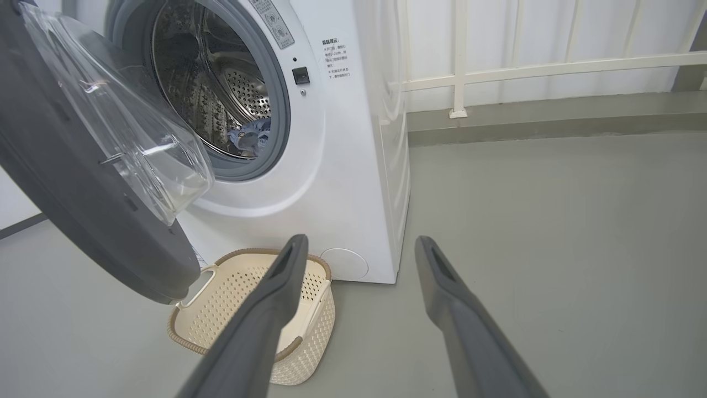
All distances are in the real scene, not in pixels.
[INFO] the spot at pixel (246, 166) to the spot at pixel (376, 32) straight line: 31.5 centimetres
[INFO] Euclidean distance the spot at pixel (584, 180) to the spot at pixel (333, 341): 79.9 centimetres
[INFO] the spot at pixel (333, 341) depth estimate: 51.5 centimetres
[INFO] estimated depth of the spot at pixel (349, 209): 47.8 centimetres
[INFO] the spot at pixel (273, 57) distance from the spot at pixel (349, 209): 26.2 centimetres
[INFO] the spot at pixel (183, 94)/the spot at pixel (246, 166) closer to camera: the spot at pixel (246, 166)
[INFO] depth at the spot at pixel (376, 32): 39.5 centimetres
